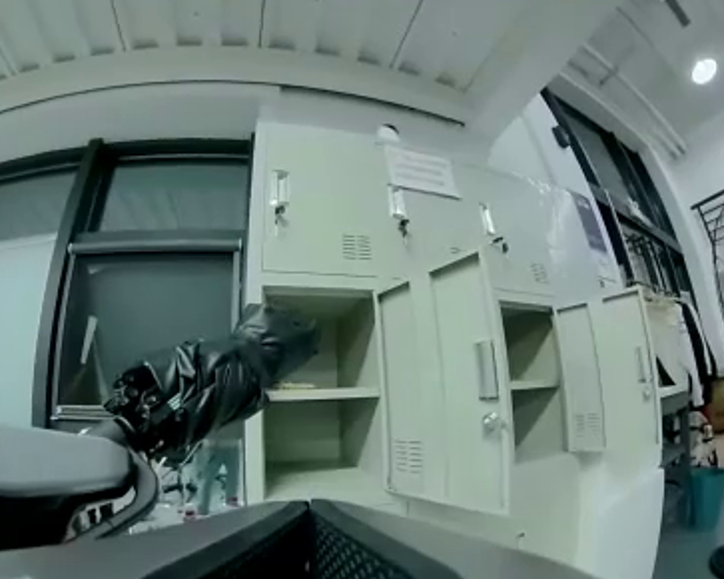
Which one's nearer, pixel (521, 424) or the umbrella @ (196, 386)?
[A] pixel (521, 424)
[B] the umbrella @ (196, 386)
[B] the umbrella @ (196, 386)
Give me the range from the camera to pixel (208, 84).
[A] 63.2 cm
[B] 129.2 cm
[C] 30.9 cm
[B] 129.2 cm
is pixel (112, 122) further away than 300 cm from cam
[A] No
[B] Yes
[A] No
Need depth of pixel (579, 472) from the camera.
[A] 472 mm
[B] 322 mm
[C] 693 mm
[C] 693 mm
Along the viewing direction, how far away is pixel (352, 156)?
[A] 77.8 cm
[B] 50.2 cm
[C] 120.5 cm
[A] 77.8 cm
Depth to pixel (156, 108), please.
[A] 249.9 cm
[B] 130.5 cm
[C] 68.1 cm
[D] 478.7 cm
[B] 130.5 cm
